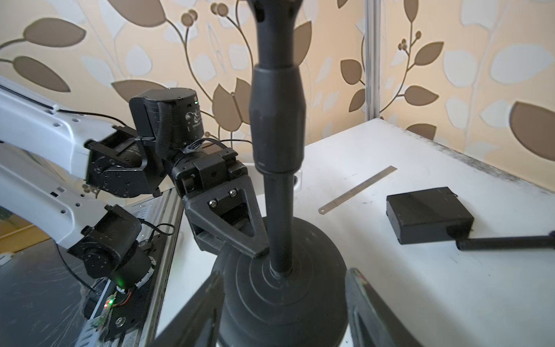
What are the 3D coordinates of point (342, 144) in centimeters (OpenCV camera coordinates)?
(20.8, -8.8, 62.8)

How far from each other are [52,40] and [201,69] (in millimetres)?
323

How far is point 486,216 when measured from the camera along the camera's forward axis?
0.328 m

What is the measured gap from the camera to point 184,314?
7.0 centimetres

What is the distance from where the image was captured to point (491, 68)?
0.367 meters

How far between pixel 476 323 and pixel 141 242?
0.630 metres

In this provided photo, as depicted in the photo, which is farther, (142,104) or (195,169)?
(142,104)

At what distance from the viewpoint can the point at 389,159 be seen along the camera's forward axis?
0.507 m

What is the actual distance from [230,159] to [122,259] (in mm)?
306

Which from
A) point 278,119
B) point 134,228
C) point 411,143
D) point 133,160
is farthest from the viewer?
point 411,143

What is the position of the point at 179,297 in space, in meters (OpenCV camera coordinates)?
(-0.179, 0.212, 0.372)

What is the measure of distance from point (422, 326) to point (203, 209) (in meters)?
0.295

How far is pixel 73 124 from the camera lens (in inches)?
9.59

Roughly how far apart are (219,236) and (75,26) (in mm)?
628

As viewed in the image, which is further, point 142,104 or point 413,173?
point 413,173

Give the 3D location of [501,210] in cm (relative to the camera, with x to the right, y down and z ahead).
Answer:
(37.9, 5.8, 32.8)

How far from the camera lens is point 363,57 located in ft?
2.114

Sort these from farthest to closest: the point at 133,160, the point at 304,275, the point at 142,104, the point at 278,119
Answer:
the point at 133,160 > the point at 142,104 > the point at 304,275 > the point at 278,119

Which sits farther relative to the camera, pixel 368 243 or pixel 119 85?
pixel 119 85

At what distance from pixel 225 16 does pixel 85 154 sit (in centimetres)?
46.5

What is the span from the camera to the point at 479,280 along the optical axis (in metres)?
0.266

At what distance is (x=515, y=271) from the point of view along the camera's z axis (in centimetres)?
26.2

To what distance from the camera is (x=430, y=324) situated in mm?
245
